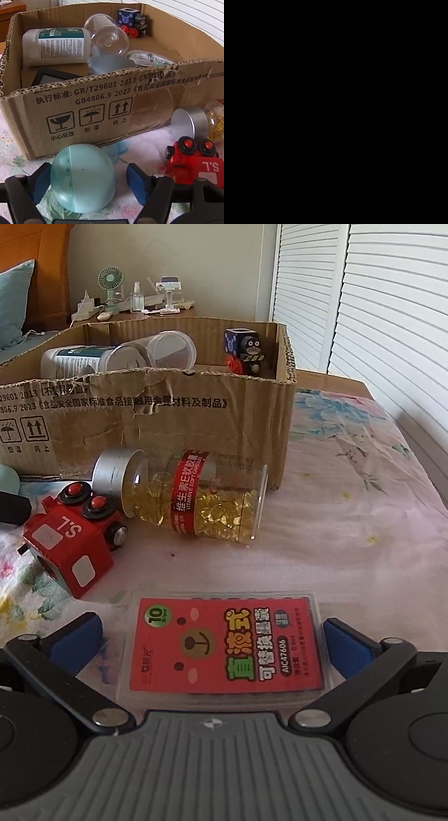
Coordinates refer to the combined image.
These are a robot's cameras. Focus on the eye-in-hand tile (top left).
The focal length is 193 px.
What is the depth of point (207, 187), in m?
0.079
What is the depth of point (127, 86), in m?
0.139
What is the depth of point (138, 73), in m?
0.133
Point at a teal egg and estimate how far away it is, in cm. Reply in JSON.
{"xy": [83, 178], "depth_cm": 12.7}
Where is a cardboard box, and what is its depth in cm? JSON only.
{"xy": [92, 108], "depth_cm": 14.3}
